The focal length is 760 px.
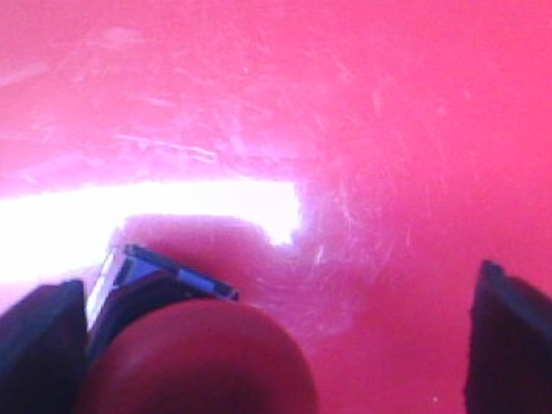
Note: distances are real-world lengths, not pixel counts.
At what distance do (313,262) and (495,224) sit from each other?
49 millimetres

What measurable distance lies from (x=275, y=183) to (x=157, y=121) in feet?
0.11

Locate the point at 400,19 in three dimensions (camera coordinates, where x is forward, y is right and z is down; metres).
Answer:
(0.203, 0.034, -0.051)

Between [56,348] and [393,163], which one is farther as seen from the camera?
[393,163]

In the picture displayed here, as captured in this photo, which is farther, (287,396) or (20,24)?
(20,24)

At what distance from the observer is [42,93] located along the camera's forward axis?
19.3 centimetres

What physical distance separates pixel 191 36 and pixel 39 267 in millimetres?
70

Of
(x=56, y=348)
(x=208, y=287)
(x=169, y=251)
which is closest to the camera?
(x=56, y=348)

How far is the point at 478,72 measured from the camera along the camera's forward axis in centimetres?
20.3

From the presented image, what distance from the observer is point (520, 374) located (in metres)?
0.10

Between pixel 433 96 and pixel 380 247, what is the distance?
0.140 ft

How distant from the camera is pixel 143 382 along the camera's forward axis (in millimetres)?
104

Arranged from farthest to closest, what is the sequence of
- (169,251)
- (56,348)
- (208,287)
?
(169,251) → (208,287) → (56,348)

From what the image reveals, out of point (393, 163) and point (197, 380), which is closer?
point (197, 380)

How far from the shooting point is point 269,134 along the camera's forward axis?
0.648 feet

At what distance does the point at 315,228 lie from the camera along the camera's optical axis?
0.20 m

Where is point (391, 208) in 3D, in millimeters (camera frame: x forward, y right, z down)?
(198, 30, 0)

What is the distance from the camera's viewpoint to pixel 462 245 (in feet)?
0.65

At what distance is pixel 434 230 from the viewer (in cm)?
19.9

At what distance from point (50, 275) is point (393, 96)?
3.89 inches

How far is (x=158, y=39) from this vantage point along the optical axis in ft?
0.65

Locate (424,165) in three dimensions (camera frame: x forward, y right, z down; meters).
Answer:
(0.200, 0.039, -0.011)

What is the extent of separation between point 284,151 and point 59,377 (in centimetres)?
10.4
